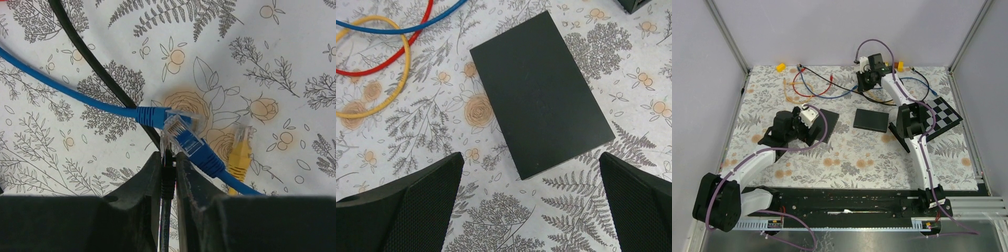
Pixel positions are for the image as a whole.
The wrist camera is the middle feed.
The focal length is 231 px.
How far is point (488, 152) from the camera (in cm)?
26.3
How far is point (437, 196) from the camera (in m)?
0.111
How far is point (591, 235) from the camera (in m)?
0.228
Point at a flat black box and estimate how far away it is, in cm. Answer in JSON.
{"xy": [540, 94], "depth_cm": 23.8}
